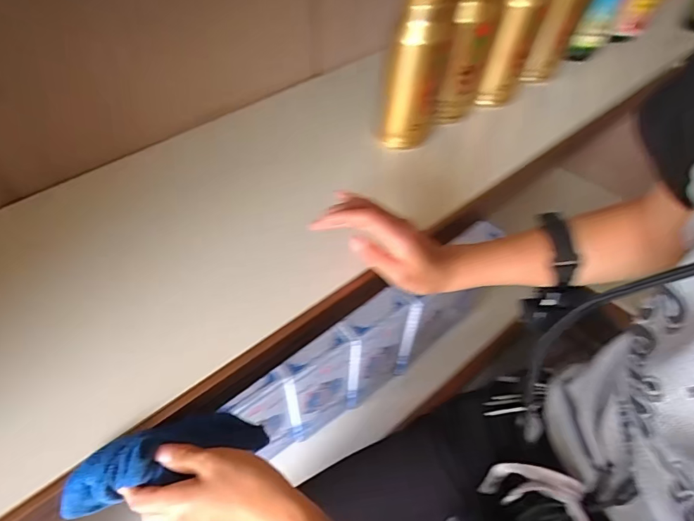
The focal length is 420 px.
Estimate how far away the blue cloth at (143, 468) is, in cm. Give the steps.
Endpoints: (59, 505), (263, 428)
Actual size ≈ 18.9 cm
Size in pixels = √((263 − 59)² + (505 − 428)²) = 218 px
Depth = focal length × actual size ÷ size in pixels = 420 × 18.9 ÷ 218 = 36.4 cm
